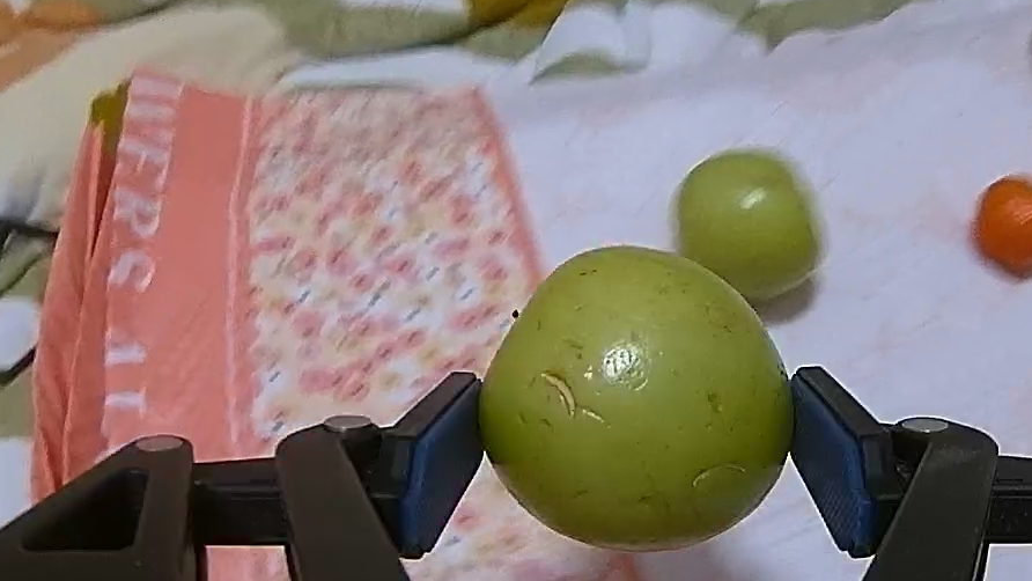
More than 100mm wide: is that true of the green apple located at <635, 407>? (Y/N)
N
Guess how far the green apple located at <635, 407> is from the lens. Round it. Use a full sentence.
Relative to the camera, the green apple located at <635, 407> sits at a depth of 13cm.
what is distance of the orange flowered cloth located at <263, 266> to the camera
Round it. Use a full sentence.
The z-distance from the camera to the orange flowered cloth located at <263, 266> is 30cm.
